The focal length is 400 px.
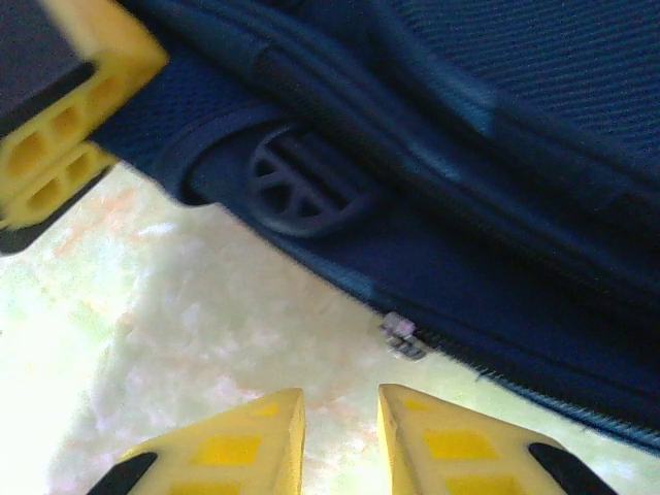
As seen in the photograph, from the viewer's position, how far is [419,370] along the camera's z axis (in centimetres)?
18.5

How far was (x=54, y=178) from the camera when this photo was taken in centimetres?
10.3

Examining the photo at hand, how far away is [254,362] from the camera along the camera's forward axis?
0.21 meters

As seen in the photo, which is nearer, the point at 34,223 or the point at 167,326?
the point at 34,223

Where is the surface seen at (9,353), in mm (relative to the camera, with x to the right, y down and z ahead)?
(-221, 72, 271)

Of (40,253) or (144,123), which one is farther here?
(40,253)

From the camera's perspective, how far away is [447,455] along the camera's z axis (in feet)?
0.22

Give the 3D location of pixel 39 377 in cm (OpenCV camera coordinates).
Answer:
(-19.0, 8.4, 25.7)

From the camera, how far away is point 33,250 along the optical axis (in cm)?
28.6

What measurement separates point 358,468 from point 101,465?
0.15 metres

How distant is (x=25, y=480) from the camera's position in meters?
0.24

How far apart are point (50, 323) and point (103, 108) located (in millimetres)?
226

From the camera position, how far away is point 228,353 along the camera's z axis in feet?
0.71

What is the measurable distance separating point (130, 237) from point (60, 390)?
4.12 inches

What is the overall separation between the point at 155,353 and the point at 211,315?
4.3 cm

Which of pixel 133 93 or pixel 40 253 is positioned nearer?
pixel 133 93

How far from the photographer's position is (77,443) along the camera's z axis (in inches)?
9.31

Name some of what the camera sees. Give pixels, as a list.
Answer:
- round rubber badge (300, 190)
